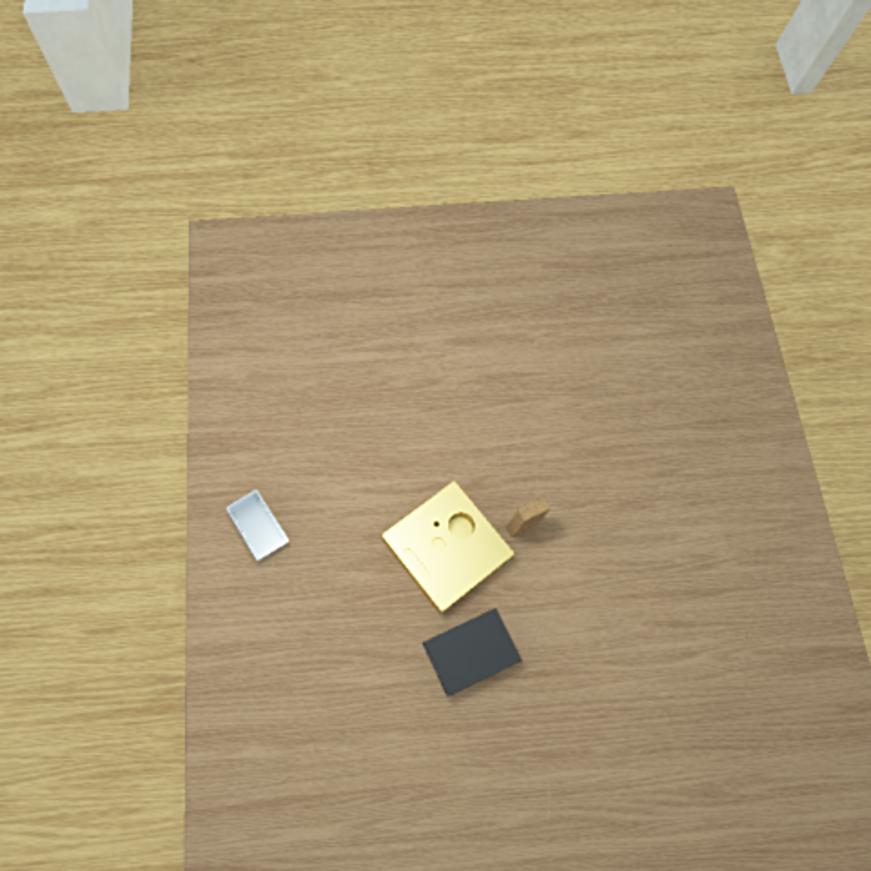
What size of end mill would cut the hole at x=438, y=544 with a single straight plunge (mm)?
17 mm
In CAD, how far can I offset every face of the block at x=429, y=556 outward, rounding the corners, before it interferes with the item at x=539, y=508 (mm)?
16 mm
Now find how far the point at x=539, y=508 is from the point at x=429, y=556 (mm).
139 mm
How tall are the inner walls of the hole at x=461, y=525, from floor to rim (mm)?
26 mm
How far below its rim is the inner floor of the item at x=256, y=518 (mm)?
23 mm
